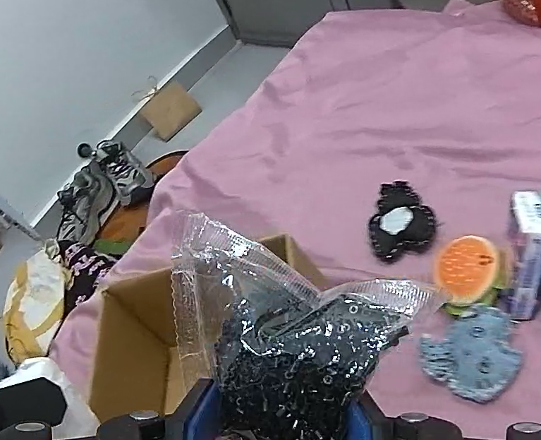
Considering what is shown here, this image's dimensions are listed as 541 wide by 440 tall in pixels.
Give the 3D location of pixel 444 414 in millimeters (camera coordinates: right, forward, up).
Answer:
(114, 315, -126)

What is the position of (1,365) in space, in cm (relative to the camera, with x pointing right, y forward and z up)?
(-68.6, 117.6, -35.6)

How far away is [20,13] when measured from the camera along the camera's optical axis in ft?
3.912

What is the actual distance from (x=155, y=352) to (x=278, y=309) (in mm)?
310

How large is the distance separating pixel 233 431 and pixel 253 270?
4.4 centimetres

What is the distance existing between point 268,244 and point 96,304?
9.38 inches

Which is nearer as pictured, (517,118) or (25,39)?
(517,118)

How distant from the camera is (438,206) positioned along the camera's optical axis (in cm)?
42.6

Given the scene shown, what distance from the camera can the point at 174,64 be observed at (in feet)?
5.280

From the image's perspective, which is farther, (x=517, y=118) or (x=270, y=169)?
(x=270, y=169)

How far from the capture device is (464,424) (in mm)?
305

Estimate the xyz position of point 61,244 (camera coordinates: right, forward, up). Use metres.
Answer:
(-0.501, 1.190, -0.052)

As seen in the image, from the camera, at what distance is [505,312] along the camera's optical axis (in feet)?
1.099

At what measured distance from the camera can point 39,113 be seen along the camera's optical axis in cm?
132.2

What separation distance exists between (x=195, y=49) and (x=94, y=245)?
732 millimetres

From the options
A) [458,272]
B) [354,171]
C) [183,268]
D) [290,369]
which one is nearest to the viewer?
[290,369]

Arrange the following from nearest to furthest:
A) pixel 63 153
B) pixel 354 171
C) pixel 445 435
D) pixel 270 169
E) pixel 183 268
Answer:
pixel 445 435
pixel 183 268
pixel 354 171
pixel 270 169
pixel 63 153

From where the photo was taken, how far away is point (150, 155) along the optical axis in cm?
149.6

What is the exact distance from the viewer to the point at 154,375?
16.02 inches

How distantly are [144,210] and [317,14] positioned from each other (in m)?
0.737

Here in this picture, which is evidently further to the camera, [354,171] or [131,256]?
[131,256]

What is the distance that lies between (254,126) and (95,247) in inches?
34.43

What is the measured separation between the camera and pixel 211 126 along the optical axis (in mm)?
1485
